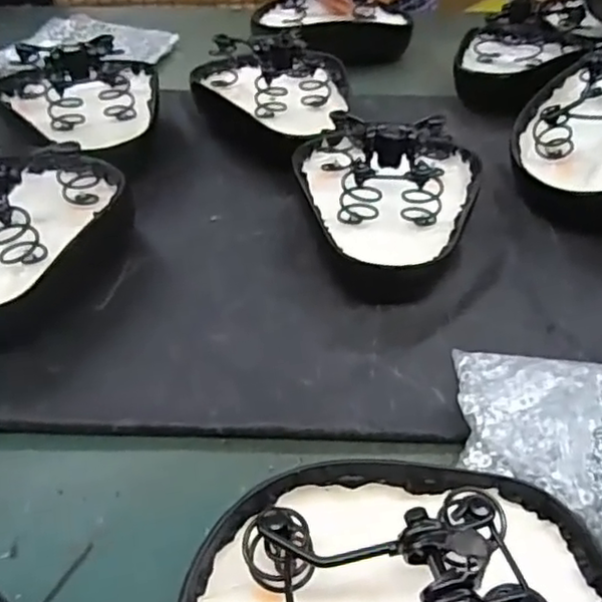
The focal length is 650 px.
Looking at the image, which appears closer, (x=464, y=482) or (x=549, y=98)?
(x=464, y=482)

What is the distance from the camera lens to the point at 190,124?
979mm

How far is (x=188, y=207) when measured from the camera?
0.841 m

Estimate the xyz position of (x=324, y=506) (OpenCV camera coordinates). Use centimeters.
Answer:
(1.7, 14.6, 44.7)

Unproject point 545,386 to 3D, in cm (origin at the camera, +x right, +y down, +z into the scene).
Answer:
(21.5, 7.7, 55.8)

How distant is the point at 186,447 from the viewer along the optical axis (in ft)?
1.845

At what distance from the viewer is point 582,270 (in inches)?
28.75

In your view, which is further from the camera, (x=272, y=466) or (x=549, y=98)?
(x=549, y=98)

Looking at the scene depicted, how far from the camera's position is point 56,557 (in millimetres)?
489

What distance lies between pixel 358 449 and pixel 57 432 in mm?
265

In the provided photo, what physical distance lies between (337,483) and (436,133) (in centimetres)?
46.9

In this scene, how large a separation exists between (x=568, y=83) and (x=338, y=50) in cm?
45.5

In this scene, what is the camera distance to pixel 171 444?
0.563 meters

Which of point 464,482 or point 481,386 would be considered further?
point 481,386

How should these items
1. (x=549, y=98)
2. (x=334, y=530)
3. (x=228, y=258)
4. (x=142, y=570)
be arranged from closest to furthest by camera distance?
(x=334, y=530)
(x=142, y=570)
(x=228, y=258)
(x=549, y=98)

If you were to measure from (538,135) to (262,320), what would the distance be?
42.6 cm

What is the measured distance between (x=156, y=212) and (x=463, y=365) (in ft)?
1.436

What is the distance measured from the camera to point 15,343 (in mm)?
625

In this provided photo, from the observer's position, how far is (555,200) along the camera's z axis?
0.823m

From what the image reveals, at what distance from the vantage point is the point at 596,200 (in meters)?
0.812

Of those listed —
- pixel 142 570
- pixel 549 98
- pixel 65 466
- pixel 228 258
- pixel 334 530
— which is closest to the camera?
pixel 334 530

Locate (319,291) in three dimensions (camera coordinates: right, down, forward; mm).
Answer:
(21, -7, 701)

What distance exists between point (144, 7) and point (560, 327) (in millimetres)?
1992
